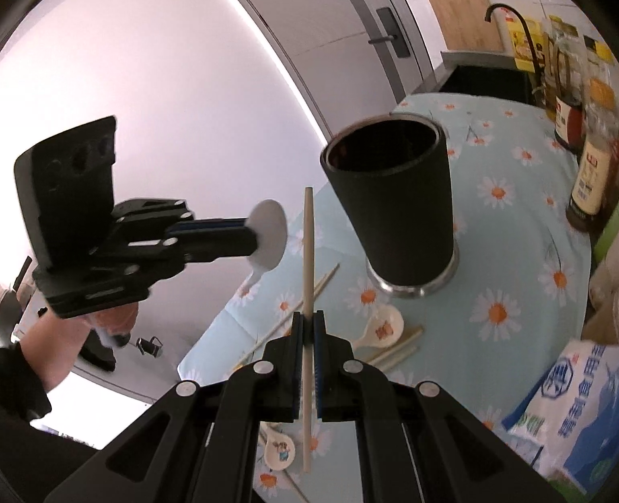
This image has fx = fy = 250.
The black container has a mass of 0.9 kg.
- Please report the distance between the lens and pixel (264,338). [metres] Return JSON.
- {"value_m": 0.31}
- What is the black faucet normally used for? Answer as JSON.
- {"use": "dispensing water"}
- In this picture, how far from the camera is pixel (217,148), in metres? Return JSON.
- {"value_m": 1.28}
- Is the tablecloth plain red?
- No, it's blue with flowers.
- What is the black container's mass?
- The black container's mass is 0.9 kg.
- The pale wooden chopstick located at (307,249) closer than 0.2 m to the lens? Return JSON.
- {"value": true}
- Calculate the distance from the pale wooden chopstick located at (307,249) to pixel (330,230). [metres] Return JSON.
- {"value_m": 0.27}
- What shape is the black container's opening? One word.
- Round
